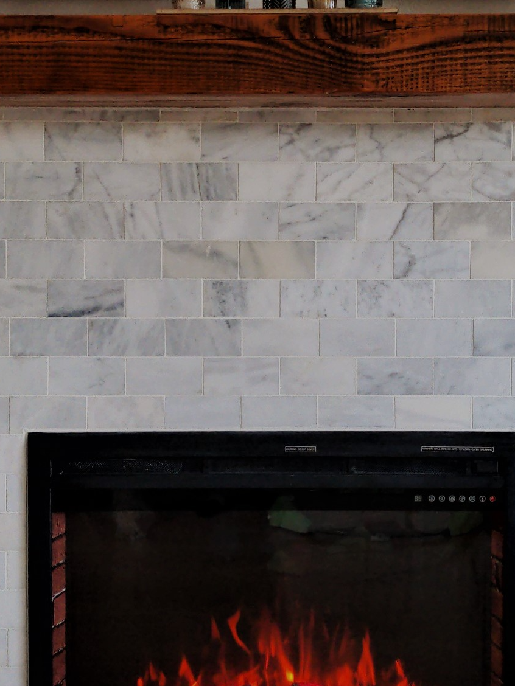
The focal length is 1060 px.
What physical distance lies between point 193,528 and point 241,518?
92mm

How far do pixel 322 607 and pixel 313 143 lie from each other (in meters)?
0.89

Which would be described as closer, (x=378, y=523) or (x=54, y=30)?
(x=54, y=30)

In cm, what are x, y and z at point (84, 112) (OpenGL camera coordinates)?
(-32, 43, -195)

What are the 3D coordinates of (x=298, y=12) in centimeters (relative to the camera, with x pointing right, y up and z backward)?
(7, 54, -168)

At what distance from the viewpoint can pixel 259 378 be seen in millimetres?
2007

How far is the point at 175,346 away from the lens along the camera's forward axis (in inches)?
79.0

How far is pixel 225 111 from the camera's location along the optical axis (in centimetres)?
195

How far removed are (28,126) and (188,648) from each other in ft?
3.41

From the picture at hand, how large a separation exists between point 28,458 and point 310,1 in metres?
0.99

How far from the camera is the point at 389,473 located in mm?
2014

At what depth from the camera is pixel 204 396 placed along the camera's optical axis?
6.60ft

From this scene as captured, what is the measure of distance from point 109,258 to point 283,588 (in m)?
0.71

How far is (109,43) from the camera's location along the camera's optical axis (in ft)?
5.56

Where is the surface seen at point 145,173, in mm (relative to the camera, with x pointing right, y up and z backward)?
(-208, 318, -1966)

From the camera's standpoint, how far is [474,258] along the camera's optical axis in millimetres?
1976

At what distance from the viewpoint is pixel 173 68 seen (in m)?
1.70

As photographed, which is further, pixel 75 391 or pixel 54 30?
pixel 75 391

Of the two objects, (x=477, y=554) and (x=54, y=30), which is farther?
(x=477, y=554)

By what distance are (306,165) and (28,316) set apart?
0.59 meters

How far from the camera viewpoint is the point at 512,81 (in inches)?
66.7
